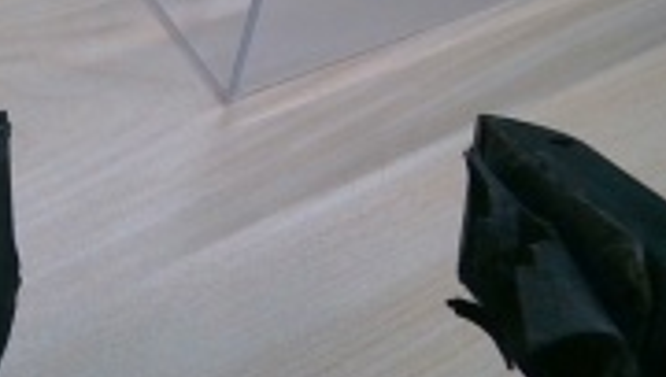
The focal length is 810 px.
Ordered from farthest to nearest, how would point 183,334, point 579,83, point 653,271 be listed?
point 579,83
point 183,334
point 653,271

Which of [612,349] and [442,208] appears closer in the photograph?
[612,349]

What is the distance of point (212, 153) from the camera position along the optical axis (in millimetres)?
195

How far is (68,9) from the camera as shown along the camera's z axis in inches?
8.20

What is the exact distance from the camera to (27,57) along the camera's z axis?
0.641 ft

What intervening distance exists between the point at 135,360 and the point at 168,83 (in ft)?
0.247

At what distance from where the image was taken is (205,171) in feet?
0.626

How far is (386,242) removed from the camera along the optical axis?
19.4 cm

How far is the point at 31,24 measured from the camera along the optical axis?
7.95 inches

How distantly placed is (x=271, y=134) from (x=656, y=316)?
0.137 metres

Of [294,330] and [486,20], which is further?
[486,20]

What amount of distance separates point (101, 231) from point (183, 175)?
25mm

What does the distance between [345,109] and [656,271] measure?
0.476 ft

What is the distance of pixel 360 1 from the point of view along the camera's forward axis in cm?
20.2

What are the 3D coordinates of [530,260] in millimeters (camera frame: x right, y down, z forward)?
(19, 7, 87)

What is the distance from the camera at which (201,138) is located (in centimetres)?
19.6

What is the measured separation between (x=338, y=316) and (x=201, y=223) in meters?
0.036

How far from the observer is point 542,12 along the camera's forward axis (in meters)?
0.258

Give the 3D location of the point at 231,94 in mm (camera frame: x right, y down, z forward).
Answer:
(-26, -24, 203)

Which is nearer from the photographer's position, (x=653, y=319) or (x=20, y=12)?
(x=653, y=319)

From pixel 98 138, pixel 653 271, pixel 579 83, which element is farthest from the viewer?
pixel 579 83

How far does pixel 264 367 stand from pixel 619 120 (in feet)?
0.423

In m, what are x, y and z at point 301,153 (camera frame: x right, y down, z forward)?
(-0.009, -0.009, 0.202)
